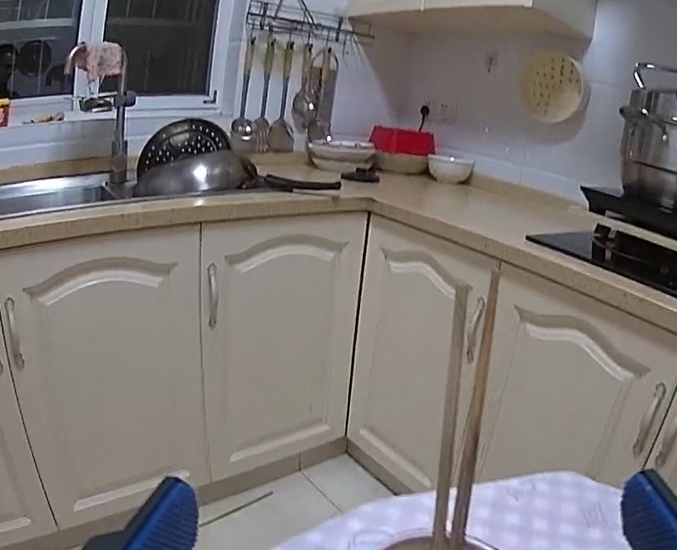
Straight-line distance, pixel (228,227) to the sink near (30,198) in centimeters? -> 51.6
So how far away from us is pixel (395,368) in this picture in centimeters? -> 127.7
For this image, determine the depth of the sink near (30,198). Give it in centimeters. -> 108.4
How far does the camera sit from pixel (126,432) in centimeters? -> 106.1
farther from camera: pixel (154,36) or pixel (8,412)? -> pixel (154,36)
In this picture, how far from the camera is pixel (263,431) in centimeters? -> 131.1
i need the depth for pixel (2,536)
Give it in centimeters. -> 91.0
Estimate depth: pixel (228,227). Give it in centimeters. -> 107.9
